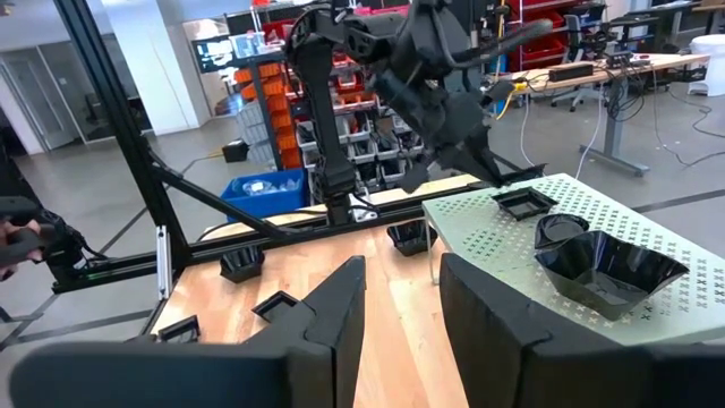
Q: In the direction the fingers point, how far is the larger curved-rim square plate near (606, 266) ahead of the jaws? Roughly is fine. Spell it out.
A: Twenty-one centimetres.
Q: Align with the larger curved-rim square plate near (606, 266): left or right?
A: Right.
